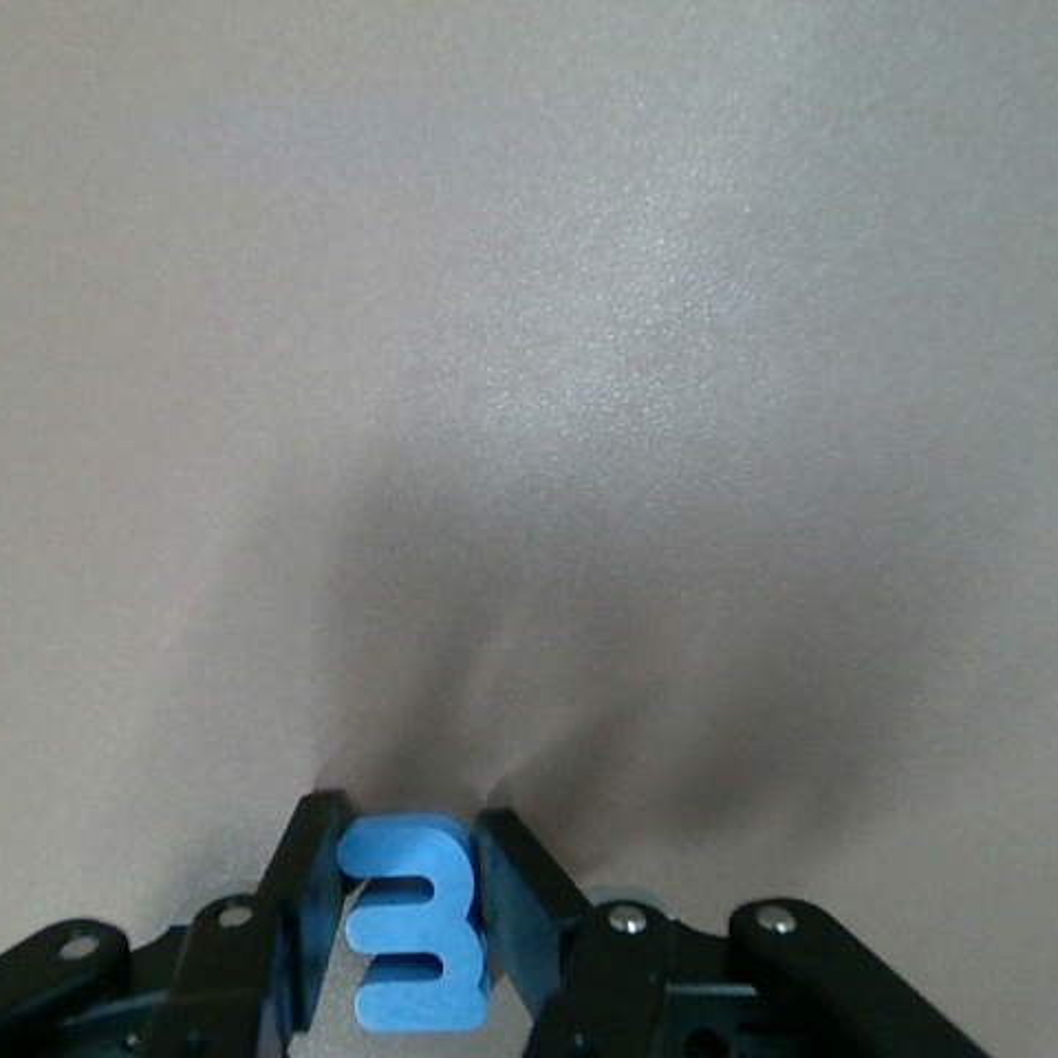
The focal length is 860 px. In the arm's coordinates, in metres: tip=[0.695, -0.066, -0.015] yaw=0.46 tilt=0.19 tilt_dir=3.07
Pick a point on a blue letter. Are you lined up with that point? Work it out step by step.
Blue letter: at (411, 955)
Going straight down, the gripper lands at: (418, 842)
Offset right in the picture ≈ 0.001 m
Offset up in the picture ≈ -0.015 m
Picture right, in the arm's axes = (cos(yaw), sin(yaw)) = (cos(0.46), sin(0.46)) = (0.896, 0.444)
Picture up, in the arm's axes = (-sin(yaw), cos(yaw)) = (-0.444, 0.896)
Move = offset right × picture right + offset up × picture up = 0.001 × (0.896, 0.444) + (-0.015) × (-0.444, 0.896) = (0.008, -0.013) m
Goal = tip + move = (0.695, -0.066) + (0.008, -0.013) = (0.703, -0.079) m
Length of the move = √(0.008² + (-0.013)²) = 0.015 m
Lined up (within 0.02 m)? 0.015 < 0.02, so yes
